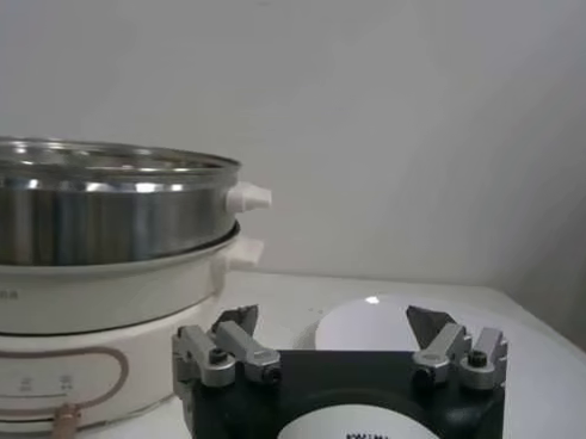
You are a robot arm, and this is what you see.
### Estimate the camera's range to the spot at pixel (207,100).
67.5 centimetres from the camera.

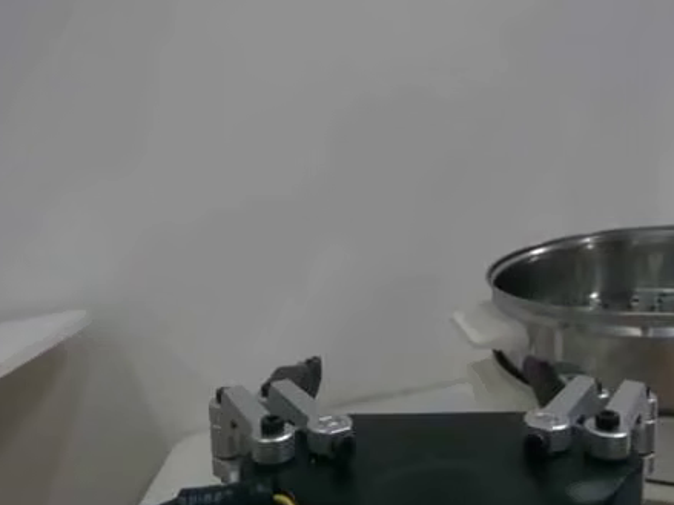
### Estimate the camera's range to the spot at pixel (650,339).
30.6 centimetres from the camera.

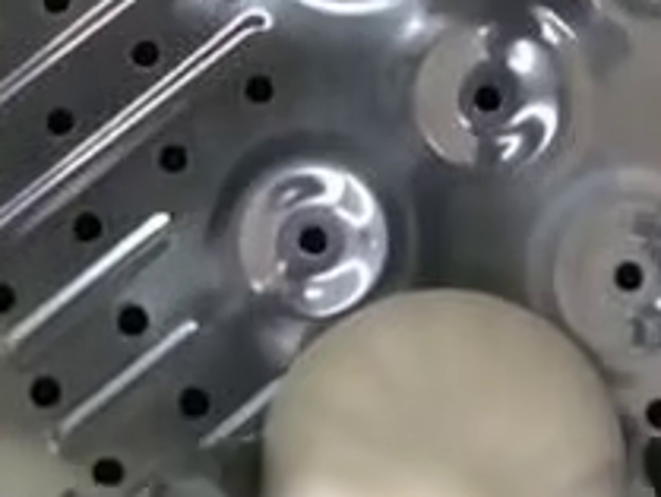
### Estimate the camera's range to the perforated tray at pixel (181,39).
24.4 centimetres from the camera.

